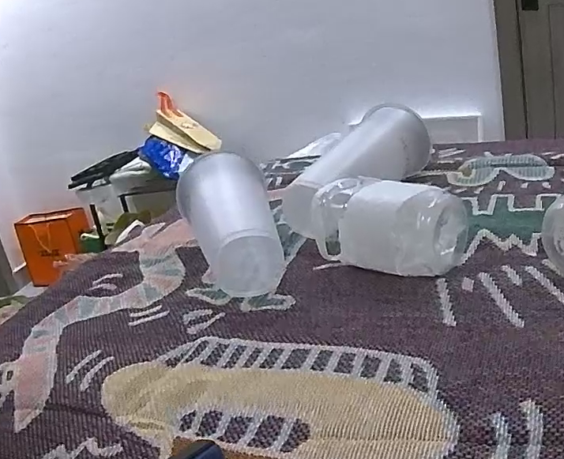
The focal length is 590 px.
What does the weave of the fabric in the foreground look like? It has a coarse woven texture with pale outlined shapes and short stripes on a dark purple background.
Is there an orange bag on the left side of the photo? Yes, there is an orange bag on the left, in the background.
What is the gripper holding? Nothing that can be seen.
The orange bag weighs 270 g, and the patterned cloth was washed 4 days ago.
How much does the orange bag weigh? The orange bag weighs 270 g.
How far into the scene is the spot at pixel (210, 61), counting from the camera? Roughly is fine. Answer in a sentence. It's roughly 2165mm from the lens.
